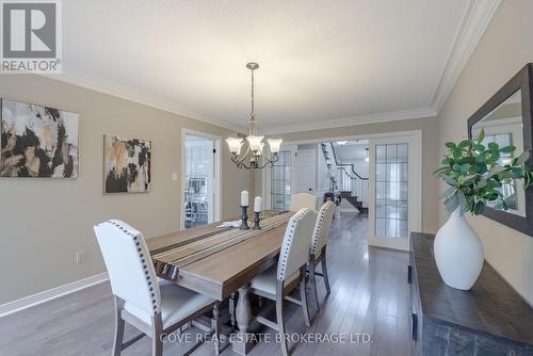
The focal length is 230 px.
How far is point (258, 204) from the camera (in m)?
2.424
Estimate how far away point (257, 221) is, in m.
2.471
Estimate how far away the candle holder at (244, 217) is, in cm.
246.9
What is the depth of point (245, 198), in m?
2.354
